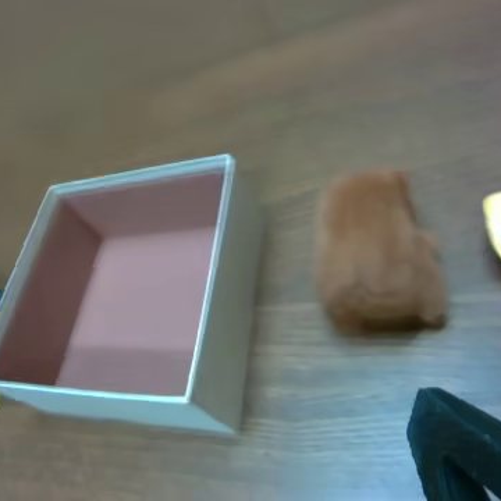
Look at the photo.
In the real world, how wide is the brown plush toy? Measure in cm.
Approx. 7.4 cm.
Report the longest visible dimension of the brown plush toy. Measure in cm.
Approx. 11.4 cm.
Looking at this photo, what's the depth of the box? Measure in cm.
Approx. 42.0 cm.
